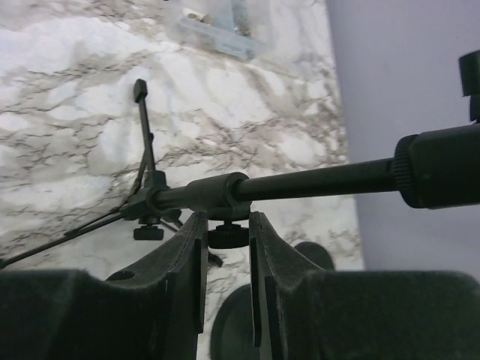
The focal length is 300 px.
**Would light from a torch held at the thick black cylinder at (442, 166) have to travel left or right across the picture to reach the clamp sleeve at (217, 193)?**
Left

**Would the centre of the photo get closer to the thick black cylinder at (442, 166) if the thick black cylinder at (442, 166) were nudged slightly leftward?**
Yes

**At a constant speed, which of the small thumbscrew knob at (227, 236) or the thick black cylinder at (442, 166) would the camera reach later if heading straight for it?**
The small thumbscrew knob

